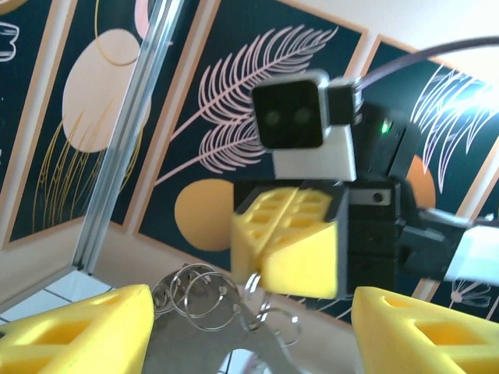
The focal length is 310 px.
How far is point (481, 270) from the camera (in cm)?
28.9
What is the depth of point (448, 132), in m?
0.65
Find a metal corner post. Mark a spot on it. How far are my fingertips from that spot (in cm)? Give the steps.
Where the fingertips would meet: at (252, 300), depth ≈ 9.4 cm
Metal corner post: at (165, 15), depth ≈ 65.5 cm
Ahead = object depth − fingertip depth = 65.5 − 9.4 = 56.1 cm
Right of the fingertips ≈ -17.8 cm
Down from the fingertips ≈ -40.6 cm
Distance = √(ahead² + right² + down²) = √(56.1² + (-17.8)² + (-40.6)²) = 71.5 cm
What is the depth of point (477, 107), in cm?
63.9
